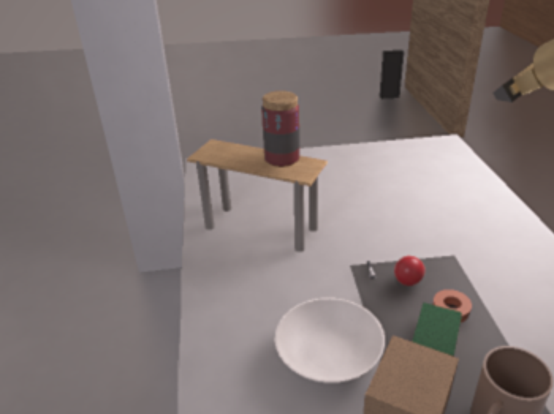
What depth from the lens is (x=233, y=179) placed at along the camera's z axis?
1.308 meters

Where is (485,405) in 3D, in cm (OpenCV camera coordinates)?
(27.9, 26.5, 66.2)

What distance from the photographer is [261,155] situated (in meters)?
1.044

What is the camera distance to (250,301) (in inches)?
36.86

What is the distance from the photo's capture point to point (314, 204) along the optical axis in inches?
42.03

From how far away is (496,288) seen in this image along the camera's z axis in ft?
3.058

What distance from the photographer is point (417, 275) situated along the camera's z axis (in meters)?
0.913

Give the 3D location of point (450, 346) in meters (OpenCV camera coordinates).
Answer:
(0.272, 0.218, 0.777)

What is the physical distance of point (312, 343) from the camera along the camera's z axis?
0.839m

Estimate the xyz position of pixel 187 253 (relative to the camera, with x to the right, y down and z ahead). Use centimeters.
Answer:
(-18.0, 9.6, 106.1)

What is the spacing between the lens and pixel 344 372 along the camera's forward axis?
2.583 ft

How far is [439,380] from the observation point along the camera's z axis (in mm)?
668
